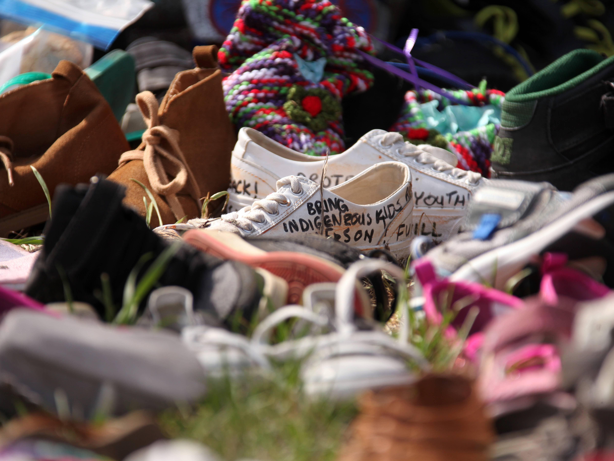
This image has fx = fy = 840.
Range to the crocheted multicolored item at (455, 142) in mm? Roughly is fine. Use a full sentence. In camera coordinates, the crocheted multicolored item at (455, 142) has a depth of 895 mm.
The white canvas sneaker at (365, 153) or the spot at (225, 310): which one is farther away from the camera? Use a full sentence. Ranking the white canvas sneaker at (365, 153) and the spot at (225, 310) by depth, the farther comes out as the white canvas sneaker at (365, 153).
What's the distance from my viewpoint to the shoe lace bow at (162, 157) in mm? Roughly is fine. Use a full sentence. The estimated depth of the shoe lace bow at (162, 157) from the camera is 800 mm.
Compared with the spot at (198, 104), is the spot at (479, 102) farther from the camera? (Y/N) Y
How far away from the viewer does the spot at (547, 153) sit in mm? Roughly is fine. Use a full sentence. In this image, the depth of the spot at (547, 153) is roughly 752 mm.
Next, the distance between the white canvas sneaker at (365, 153) and the shoe lace bow at (162, 157). [mm] Roughly is fine. Use a full sentence. Measured point to point, the white canvas sneaker at (365, 153) and the shoe lace bow at (162, 157) are 193 mm apart.
